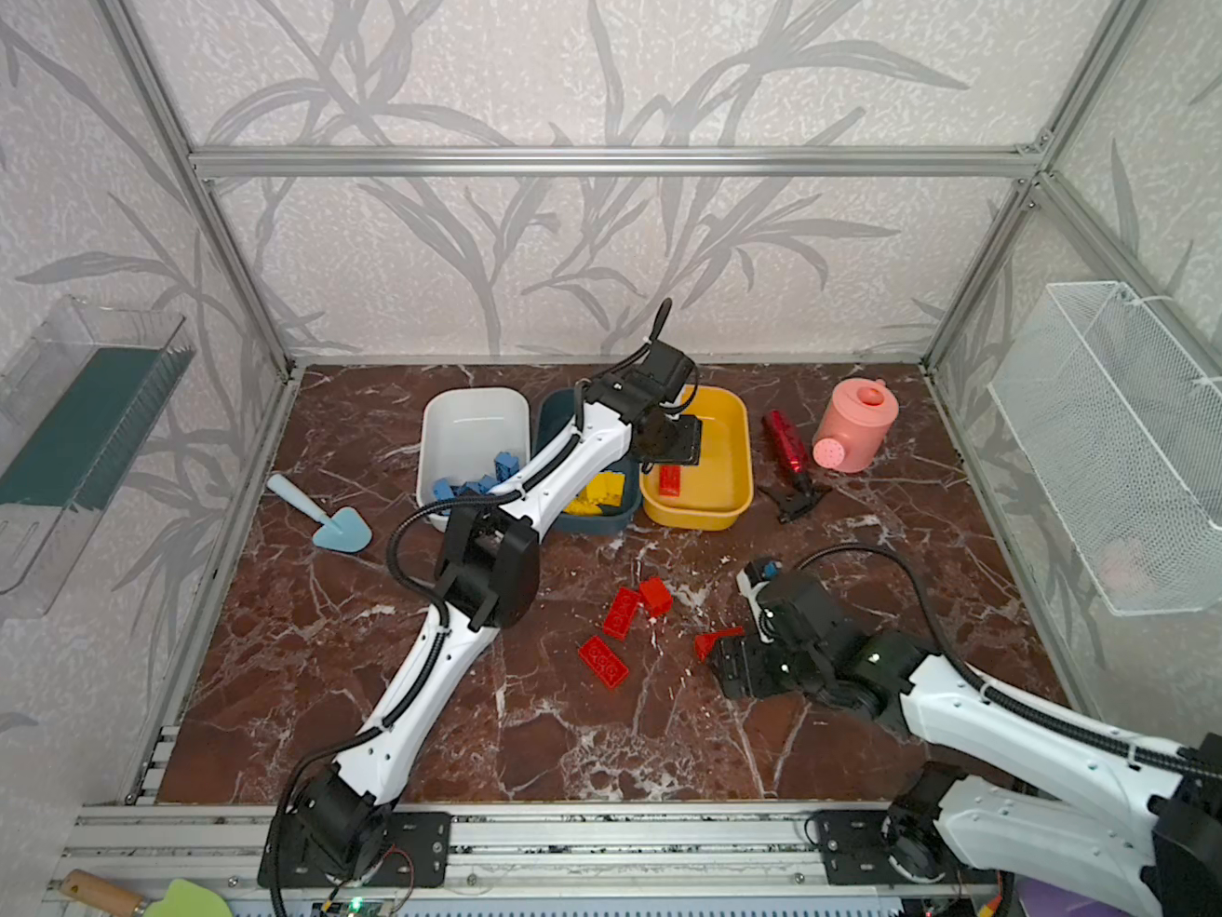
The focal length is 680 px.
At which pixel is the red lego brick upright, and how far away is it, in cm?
(625, 603), 91.8 cm
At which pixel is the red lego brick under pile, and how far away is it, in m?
(611, 671), 0.863 m
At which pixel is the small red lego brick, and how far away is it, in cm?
(657, 599), 91.9 cm
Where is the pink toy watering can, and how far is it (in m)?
(859, 414), 1.002 m
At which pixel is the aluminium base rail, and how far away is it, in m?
(527, 883), 0.741 m
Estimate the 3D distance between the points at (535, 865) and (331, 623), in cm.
39.6
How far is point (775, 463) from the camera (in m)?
1.077
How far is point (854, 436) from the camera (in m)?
1.021
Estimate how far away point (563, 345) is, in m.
1.260
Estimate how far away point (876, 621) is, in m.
0.921
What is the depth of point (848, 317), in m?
1.221
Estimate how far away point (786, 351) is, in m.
1.270
